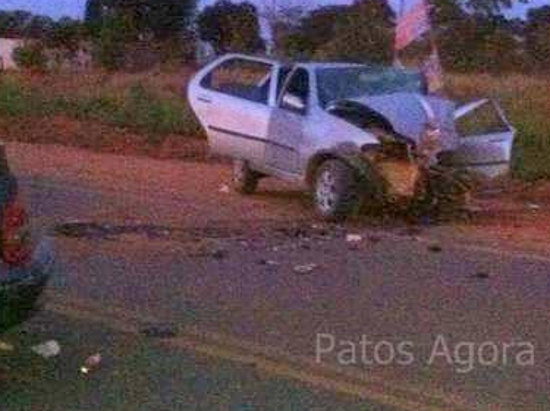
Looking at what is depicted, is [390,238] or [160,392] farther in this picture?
[390,238]

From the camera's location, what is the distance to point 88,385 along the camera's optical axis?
707cm

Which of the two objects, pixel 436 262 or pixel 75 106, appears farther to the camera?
pixel 75 106

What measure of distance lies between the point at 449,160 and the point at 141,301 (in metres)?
5.07

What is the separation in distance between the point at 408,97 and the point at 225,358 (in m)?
6.36

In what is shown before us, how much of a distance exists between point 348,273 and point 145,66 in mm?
30636

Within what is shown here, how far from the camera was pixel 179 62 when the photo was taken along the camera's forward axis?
41.4m

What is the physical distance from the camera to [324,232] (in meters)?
12.7

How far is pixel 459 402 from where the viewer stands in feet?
22.5

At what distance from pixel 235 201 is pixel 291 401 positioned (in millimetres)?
8190

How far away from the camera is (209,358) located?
25.0ft

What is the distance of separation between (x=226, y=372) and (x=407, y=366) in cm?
104

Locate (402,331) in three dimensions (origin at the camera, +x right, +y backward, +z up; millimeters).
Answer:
(806, -8473, -793)

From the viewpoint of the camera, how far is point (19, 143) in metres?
22.6

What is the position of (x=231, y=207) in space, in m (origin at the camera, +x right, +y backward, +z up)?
(-0.47, -14.40, -0.02)

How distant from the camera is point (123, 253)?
445 inches

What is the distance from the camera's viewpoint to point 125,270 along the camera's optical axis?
10.5 m

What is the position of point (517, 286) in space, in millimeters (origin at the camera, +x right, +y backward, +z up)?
(1825, -10122, -614)

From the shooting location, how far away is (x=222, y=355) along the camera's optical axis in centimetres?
770

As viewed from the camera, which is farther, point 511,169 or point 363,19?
point 363,19

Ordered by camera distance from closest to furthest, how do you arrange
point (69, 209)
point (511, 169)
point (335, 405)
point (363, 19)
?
1. point (335, 405)
2. point (69, 209)
3. point (511, 169)
4. point (363, 19)

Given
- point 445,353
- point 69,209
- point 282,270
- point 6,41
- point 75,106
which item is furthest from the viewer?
point 6,41

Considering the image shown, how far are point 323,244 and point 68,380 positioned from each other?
5.13 m
